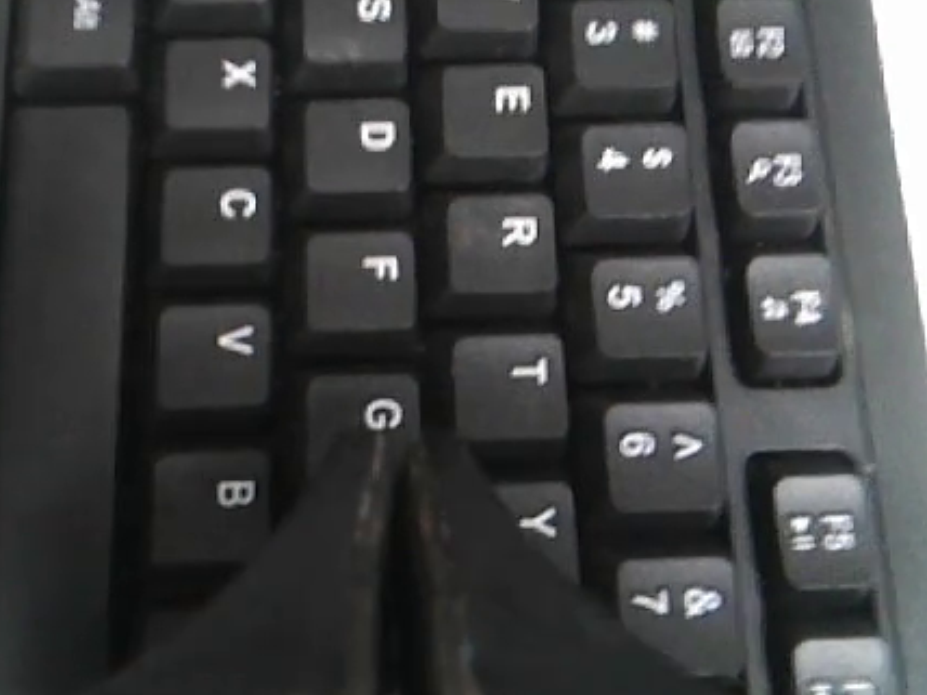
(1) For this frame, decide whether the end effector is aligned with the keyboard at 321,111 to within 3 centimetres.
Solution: nope
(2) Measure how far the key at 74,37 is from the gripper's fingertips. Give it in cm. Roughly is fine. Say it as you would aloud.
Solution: eight centimetres
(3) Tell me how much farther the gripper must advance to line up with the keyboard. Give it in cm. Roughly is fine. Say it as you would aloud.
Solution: five centimetres
